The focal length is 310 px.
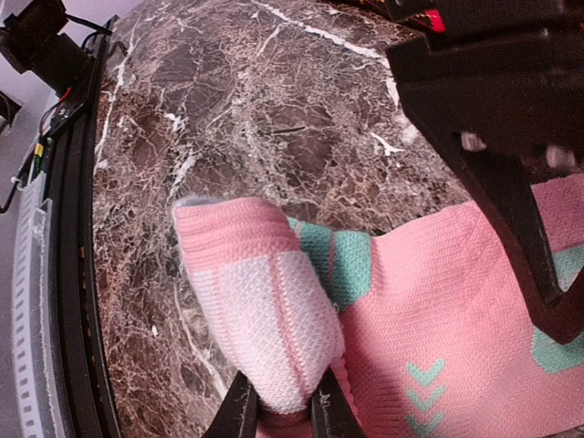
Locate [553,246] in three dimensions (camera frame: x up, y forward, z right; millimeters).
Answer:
(-9, 79, 93)

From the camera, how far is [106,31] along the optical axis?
0.357 meters

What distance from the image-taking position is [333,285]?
105 millimetres

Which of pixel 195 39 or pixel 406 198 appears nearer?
pixel 406 198

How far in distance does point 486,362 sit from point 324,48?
18.3 cm

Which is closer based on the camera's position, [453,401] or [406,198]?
[453,401]

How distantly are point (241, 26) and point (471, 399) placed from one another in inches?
10.88

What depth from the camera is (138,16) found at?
1.157 feet

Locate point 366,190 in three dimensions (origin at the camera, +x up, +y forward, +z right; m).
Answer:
(0.012, 0.127, 0.035)

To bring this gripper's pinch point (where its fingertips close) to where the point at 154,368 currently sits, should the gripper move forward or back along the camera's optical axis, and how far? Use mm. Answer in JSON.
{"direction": "forward", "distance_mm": 36}

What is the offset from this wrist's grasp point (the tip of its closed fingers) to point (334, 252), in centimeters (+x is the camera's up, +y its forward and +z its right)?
(4.0, 1.5, 1.8)

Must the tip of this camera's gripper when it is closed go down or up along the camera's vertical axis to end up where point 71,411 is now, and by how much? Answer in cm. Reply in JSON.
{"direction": "down", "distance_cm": 6.6}

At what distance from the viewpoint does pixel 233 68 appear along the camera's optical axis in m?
0.197

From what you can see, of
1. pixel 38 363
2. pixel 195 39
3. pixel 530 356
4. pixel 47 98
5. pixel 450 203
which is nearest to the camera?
pixel 530 356

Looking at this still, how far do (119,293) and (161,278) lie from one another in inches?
1.27

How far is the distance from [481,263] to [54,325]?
9.54 inches

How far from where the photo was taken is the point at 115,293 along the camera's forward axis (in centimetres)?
15.7

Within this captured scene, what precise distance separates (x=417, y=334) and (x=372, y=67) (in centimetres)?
13.6

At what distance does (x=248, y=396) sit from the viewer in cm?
6.9

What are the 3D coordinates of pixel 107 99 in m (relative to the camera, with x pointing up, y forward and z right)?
(0.118, 0.260, -0.175)

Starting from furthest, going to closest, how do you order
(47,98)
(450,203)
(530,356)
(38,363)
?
(47,98) → (38,363) → (450,203) → (530,356)

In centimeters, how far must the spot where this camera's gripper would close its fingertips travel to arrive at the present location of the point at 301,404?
2.6

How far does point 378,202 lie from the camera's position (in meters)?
0.123

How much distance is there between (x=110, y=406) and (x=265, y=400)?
0.391 feet

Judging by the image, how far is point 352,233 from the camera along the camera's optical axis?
111 mm

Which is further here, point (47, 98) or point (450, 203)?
point (47, 98)

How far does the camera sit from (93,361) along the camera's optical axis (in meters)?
0.146
